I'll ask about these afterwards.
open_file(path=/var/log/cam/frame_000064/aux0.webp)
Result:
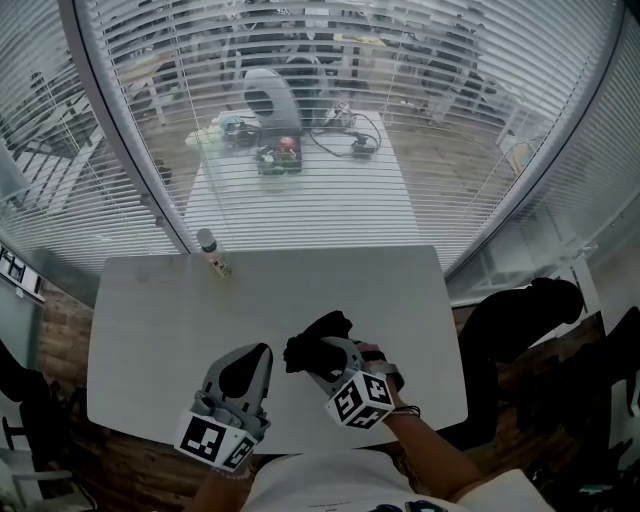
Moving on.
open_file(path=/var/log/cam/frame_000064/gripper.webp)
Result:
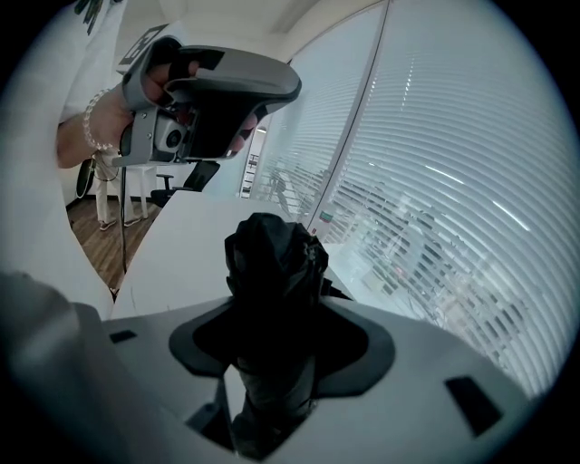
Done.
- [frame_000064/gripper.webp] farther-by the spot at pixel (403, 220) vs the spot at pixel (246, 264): 0.251 meters
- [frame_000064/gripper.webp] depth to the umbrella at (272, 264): 0.077 meters
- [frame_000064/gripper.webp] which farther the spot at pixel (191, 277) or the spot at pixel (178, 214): the spot at pixel (178, 214)
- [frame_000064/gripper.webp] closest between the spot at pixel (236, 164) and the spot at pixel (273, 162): the spot at pixel (273, 162)
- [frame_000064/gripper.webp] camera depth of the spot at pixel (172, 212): 0.424 meters
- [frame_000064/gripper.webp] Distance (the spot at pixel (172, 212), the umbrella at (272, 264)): 0.561 meters
